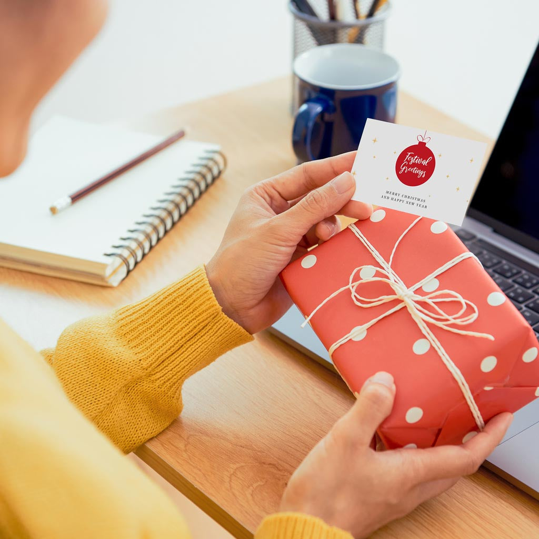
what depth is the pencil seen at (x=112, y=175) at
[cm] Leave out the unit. 85.5
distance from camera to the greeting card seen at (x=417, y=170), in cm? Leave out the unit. 63.9
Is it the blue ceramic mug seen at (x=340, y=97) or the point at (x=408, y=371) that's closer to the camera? point at (x=408, y=371)
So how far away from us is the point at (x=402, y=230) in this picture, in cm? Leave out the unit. 64.1
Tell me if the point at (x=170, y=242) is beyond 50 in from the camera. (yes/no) No
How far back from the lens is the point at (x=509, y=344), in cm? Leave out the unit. 58.0
